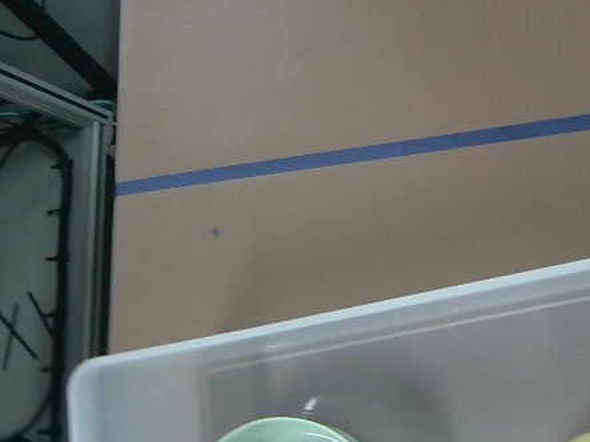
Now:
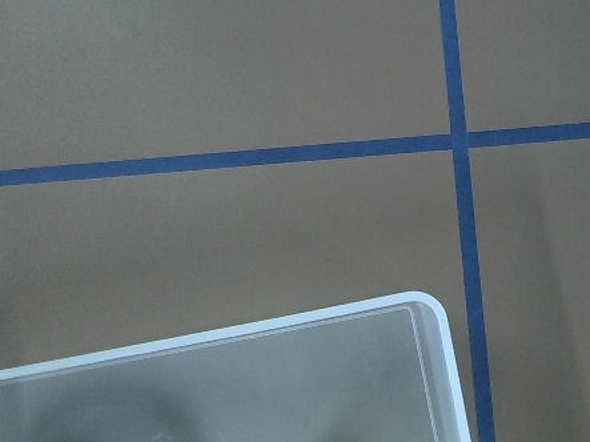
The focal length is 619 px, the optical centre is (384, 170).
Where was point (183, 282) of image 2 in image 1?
[422, 261]
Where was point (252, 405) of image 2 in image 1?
[500, 388]
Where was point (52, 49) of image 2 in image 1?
[292, 50]
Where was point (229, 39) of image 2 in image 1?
[456, 24]
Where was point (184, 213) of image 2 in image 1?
[420, 193]
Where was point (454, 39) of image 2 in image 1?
out of view
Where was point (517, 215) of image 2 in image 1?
out of view
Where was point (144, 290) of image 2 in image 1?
[384, 270]
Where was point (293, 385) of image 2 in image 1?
[544, 367]
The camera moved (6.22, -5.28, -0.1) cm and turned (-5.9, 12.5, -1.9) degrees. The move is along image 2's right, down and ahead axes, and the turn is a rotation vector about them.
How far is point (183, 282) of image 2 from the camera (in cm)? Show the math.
In image 1: (422, 261)
Lens distortion: small
Without the rotation = (422, 261) rotated by (5.9, -12.5, 1.9) degrees = (284, 196)
Disparity in x = 284 - 183 = 101 px
Pixels from centre = 284 - 384 = -100 px
Depth = (focal length * move right - pixels from centre * move ahead) / disparity = (619 * 6.22 - (-100) * (-0.1)) / 101 = (3850.18 - 10) / 101 = 3840.18 / 101 = 38.0 cm
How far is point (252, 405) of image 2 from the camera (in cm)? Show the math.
In image 1: (500, 388)
Lens distortion: small
Without the rotation = (500, 388) rotated by (5.9, -12.5, 1.9) degrees = (356, 317)
Disparity in x = 356 - 252 = 104 px
Pixels from centre = 356 - 384 = -28 px
Depth = (focal length * move right - pixels from centre * move ahead) / disparity = (619 * 6.22 - (-28) * (-0.1)) / 104 = (3850.18 - 2.8) / 104 = 3847.38 / 104 = 37.0 cm
